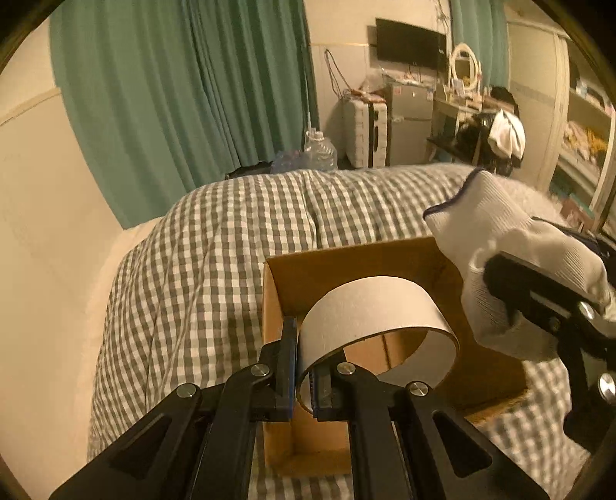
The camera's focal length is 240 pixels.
Query: Tell me whether the open brown cardboard box at 392,265 is closer to the camera than the spot at 190,402. True or false?
Result: false
Query: Tell me whether the spot at 380,151 is closer to the camera than the grey-checked bedspread at 215,249. True or false?
Result: false
Query: Tell me whether the spot at 130,130 is closer to the camera than the spot at 371,64. True or false?
Result: true
Query: Tell me whether the spot at 156,364 is closer to the camera than the spot at 431,145. True or false?
Result: true
